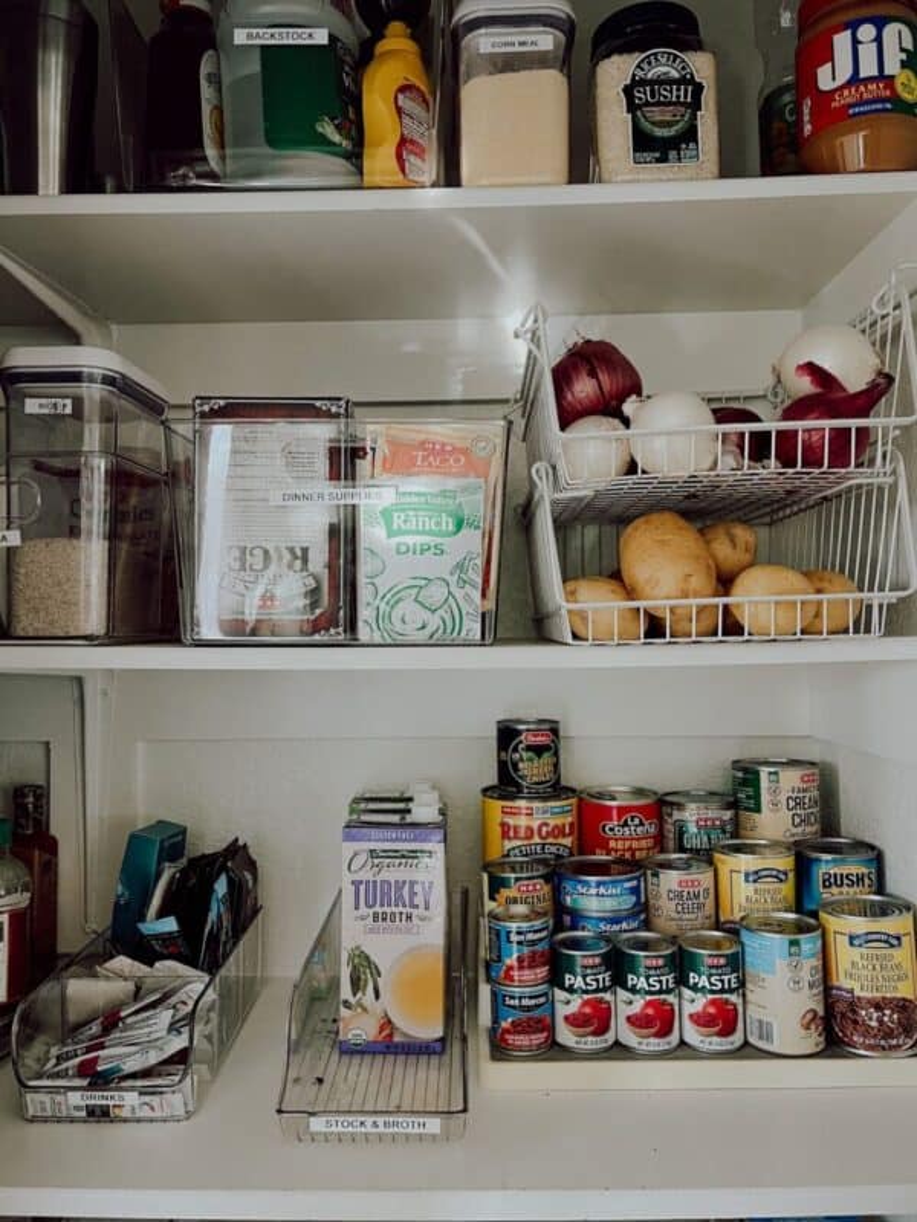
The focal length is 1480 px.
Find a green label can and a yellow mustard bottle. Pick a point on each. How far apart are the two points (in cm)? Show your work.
Green label can: pixel (712, 992), depth: about 116.3 cm
Yellow mustard bottle: pixel (396, 113), depth: about 118.3 cm
Offset across the image: about 74.2 cm
Depth offset = 118.3 - 116.3 = 2.0 cm
Distance = sqrt(offset across the image^2 + depth offset^2) = sqrt(74.2^2 + 2.0^2) = 74.2 cm
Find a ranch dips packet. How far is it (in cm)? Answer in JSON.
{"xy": [421, 561], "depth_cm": 115.8}
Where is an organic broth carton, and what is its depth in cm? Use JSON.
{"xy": [395, 924], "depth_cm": 121.3}
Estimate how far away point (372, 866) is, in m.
1.210
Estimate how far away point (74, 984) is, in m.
1.218
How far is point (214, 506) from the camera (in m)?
1.165
